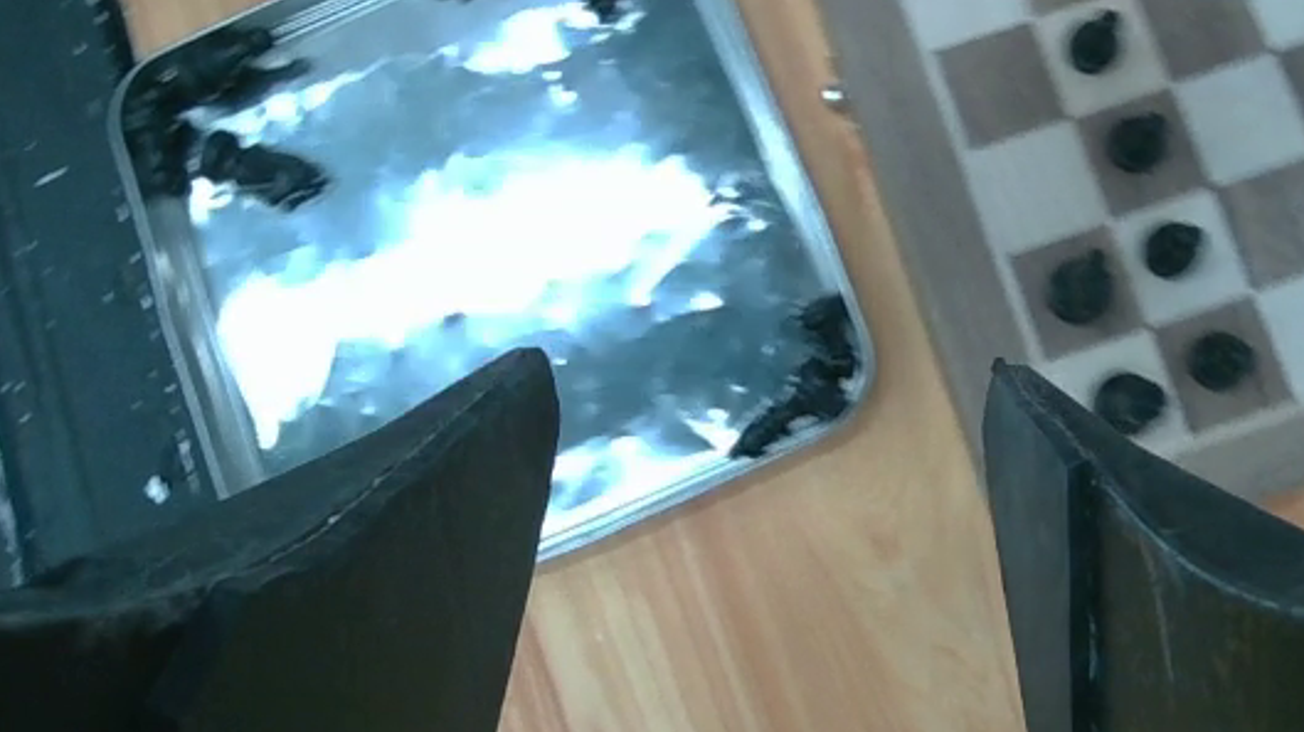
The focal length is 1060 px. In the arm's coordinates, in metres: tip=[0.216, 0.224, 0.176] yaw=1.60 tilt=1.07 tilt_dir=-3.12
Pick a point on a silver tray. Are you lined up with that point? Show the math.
Silver tray: at (568, 203)
Going straight down, the gripper lands at: (792, 419)
Gap right in the image ≈ -0.067 m
Gap up in the image ≈ 0.065 m
Image right, in the arm's axes = (cos(yaw), sin(yaw)) = (cos(1.60), sin(1.60)) = (-0.029, 1.000)
Image up, in the arm's axes = (-sin(yaw), cos(yaw)) = (-1.000, -0.029)
Move = gap right × image right + gap up × image up = -0.067 × (-0.029, 1.000) + 0.065 × (-1.000, -0.029) = (-0.063, -0.069) m
Goal = tip + move = (0.216, 0.224) + (-0.063, -0.069) = (0.153, 0.155) m
Length of the move = √((-0.063)² + (-0.069)²) = 0.093 m
Lined up (within 0.02 m)? 0.093 ≥ 0.02, so no
